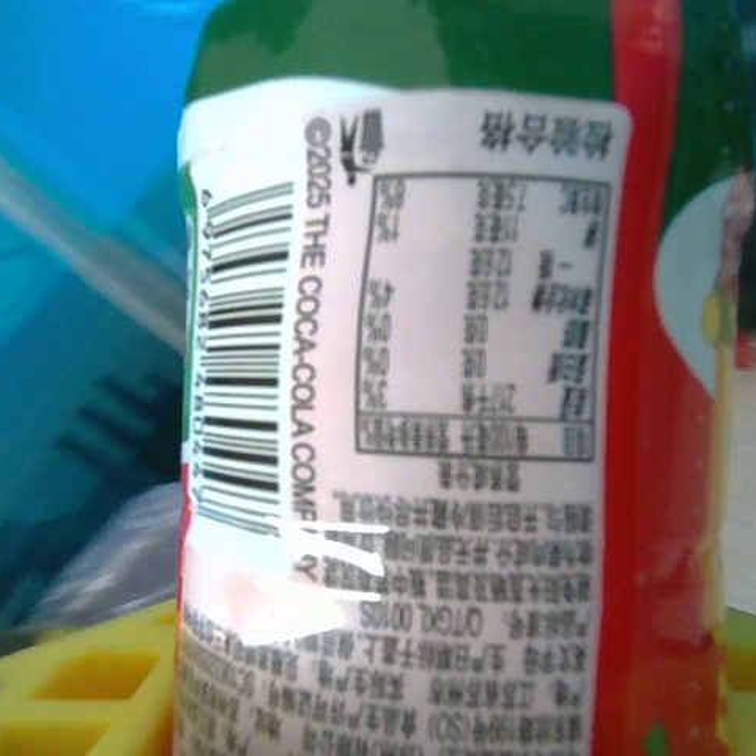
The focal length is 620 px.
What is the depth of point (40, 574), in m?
0.680
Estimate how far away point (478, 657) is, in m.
0.048
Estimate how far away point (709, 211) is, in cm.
5.5
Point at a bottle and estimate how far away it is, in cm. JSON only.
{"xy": [463, 295], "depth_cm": 5.0}
